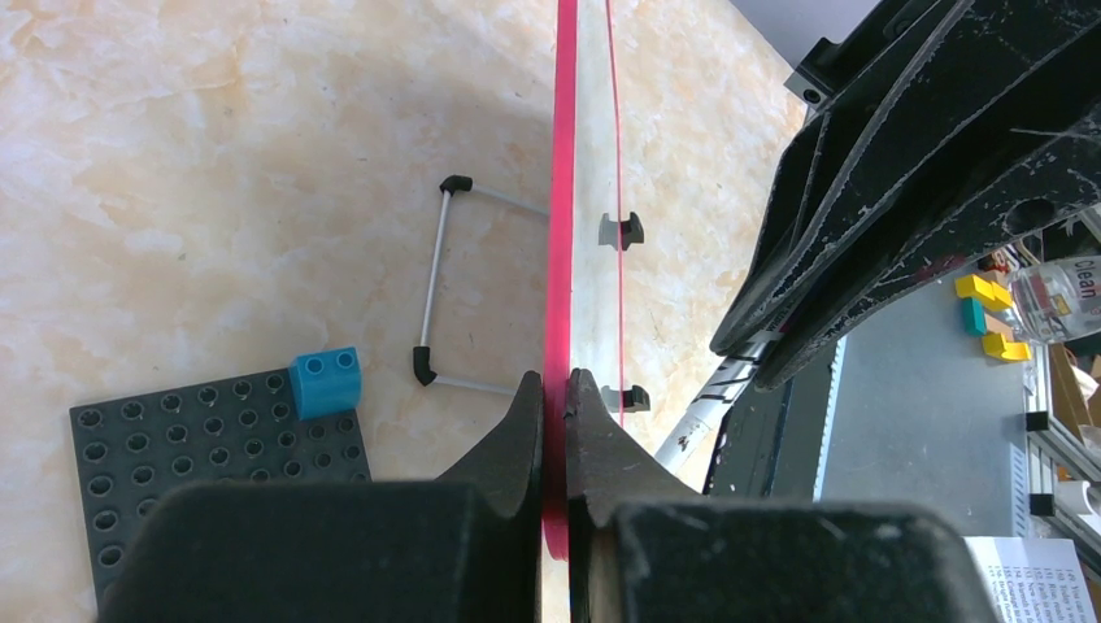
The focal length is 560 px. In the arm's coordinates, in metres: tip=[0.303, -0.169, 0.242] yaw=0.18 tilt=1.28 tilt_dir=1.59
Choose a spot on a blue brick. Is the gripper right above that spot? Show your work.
Blue brick: at (326, 379)
Spot straight below the gripper: (383, 464)
Error right in the picture ≈ -0.043 m
Error up in the picture ≈ 0.038 m
Picture right, in the arm's axes = (cos(yaw), sin(yaw)) = (cos(0.18), sin(0.18)) = (0.984, 0.179)
Picture up, in the arm's axes = (-sin(yaw), cos(yaw)) = (-0.179, 0.984)
Move = error right · picture right + error up · picture up = -0.043 · (0.984, 0.179) + 0.038 · (-0.179, 0.984) = (-0.049, 0.030) m
Target = tip + move = (0.303, -0.169) + (-0.049, 0.030) = (0.254, -0.139) m
Length of the move = √((-0.049)² + 0.030²) = 0.057 m
Lined up (within 0.02 m)? 0.057 ≥ 0.02, so no
